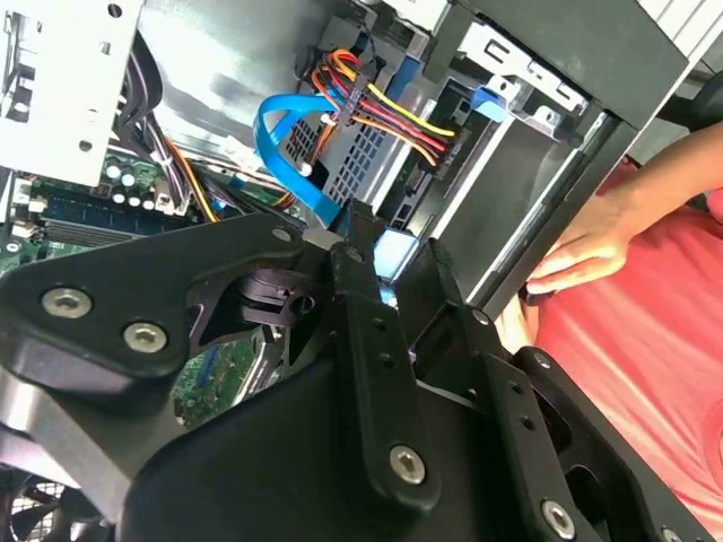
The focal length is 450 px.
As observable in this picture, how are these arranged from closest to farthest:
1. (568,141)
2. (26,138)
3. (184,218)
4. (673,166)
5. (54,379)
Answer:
(54,379)
(26,138)
(568,141)
(184,218)
(673,166)

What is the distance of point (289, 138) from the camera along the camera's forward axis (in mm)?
306

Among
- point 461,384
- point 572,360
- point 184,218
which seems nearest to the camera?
point 461,384

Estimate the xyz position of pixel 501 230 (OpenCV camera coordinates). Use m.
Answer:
(0.081, -0.021, 0.256)

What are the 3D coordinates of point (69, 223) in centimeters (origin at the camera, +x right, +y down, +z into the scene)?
(-17.7, -2.7, 27.0)

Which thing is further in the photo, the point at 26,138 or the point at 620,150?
the point at 620,150

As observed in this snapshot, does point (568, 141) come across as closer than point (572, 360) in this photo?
Yes

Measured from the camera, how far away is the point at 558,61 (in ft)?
0.581

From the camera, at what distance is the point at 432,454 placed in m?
0.069

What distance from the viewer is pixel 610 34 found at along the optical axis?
17.9cm

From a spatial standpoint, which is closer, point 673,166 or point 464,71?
point 464,71

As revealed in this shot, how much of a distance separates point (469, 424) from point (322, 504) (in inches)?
1.50

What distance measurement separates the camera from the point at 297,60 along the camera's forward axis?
0.925 ft

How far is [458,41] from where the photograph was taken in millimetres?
159

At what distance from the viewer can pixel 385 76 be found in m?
0.230

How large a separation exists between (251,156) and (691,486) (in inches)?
27.69

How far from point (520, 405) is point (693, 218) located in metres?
0.694

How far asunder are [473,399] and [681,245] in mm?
646

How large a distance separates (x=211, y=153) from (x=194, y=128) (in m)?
0.020

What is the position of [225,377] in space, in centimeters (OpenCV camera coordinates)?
(-11.2, 9.2, 37.2)

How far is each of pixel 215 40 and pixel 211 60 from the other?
1.2 centimetres

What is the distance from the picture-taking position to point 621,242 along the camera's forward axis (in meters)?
0.492

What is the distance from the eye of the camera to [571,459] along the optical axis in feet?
0.326
